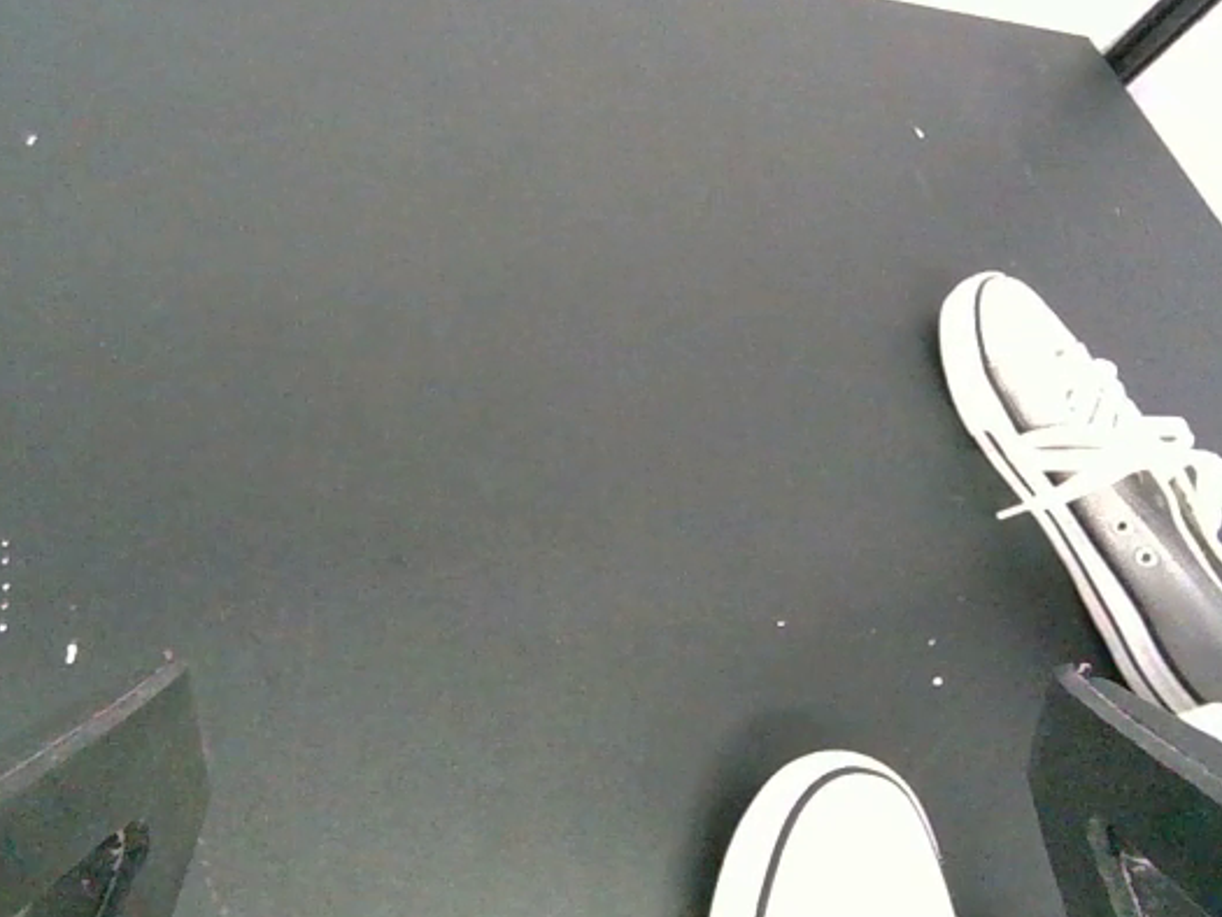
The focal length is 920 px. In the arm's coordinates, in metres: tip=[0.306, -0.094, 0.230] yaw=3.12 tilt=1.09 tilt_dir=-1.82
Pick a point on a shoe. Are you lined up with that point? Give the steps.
Shoe: at (1141, 513)
Where the gripper would land if it went straight down: (315, 910)
Offset right in the image ≈ 0.343 m
Offset up in the image ≈ 0.178 m
Image right, in the arm's axes = (cos(yaw), sin(yaw)) = (cos(3.12), sin(3.12)) = (-1.000, 0.022)
Image up, in the arm's axes = (-sin(yaw), cos(yaw)) = (-0.022, -1.000)
Move = offset right × image right + offset up × image up = 0.343 × (-1.000, 0.022) + 0.178 × (-0.022, -1.000) = (-0.347, -0.170) m
Target = tip + move = (0.306, -0.094) + (-0.347, -0.170) = (-0.041, -0.264) m
Distance to move = √((-0.347)² + (-0.170)²) = 0.386 m
Lined up (within 0.02 m)? 0.386 ≥ 0.02, so no
